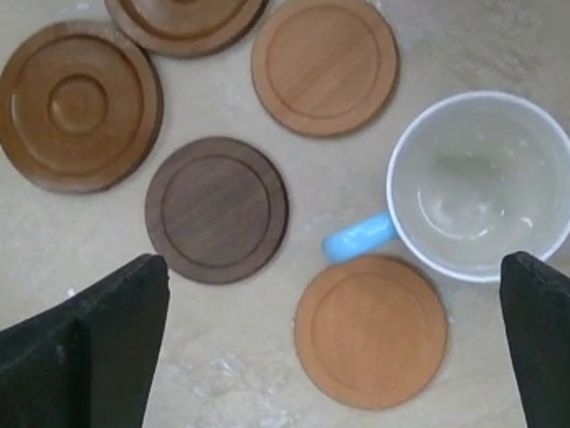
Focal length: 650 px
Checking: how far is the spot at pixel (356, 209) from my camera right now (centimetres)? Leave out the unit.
39.2
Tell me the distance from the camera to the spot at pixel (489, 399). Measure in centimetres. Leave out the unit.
37.6
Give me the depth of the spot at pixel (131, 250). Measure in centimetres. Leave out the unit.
41.9
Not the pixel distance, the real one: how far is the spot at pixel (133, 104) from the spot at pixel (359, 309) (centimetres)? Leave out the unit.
18.8
